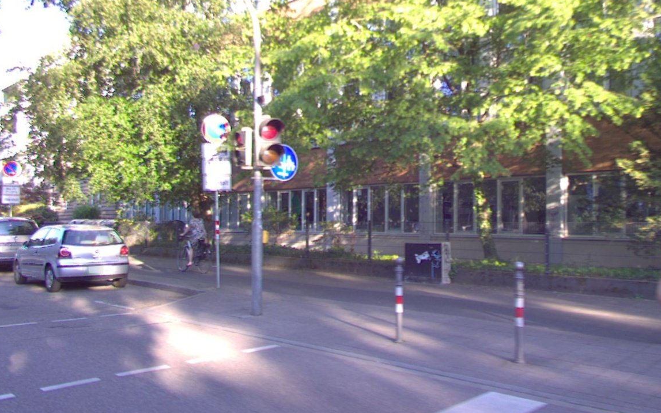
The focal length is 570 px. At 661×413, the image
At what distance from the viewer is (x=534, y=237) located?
1952cm

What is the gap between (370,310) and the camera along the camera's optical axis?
11081 mm

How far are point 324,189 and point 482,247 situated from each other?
664cm

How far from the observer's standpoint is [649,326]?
8513mm

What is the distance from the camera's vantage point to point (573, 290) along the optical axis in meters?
10.6

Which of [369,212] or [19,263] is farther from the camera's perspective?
[369,212]

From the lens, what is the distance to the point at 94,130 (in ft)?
79.6

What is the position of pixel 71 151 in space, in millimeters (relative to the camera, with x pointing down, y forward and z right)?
(-1721, 19572, -8193)

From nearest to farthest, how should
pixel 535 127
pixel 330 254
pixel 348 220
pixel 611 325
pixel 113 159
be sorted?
pixel 611 325 < pixel 535 127 < pixel 330 254 < pixel 113 159 < pixel 348 220

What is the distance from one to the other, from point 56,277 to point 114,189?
25.8 ft

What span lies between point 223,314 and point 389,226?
14002mm

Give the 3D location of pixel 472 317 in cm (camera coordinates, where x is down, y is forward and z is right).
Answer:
(188, 980, 250)

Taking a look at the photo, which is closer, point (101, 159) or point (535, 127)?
point (535, 127)

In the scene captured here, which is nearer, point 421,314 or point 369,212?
point 421,314

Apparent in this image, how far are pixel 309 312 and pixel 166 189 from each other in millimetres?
11533

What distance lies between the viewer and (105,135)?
19965mm

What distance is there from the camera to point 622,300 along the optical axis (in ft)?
32.4

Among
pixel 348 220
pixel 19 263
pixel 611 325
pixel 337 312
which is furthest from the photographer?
pixel 348 220

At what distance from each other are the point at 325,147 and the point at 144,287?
6623mm

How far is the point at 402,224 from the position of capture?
24203 mm

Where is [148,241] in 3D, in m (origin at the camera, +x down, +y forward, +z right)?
(1.53, 26.69, -7.92)

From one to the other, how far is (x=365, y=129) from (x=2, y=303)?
939 cm

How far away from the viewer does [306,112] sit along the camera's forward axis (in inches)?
402
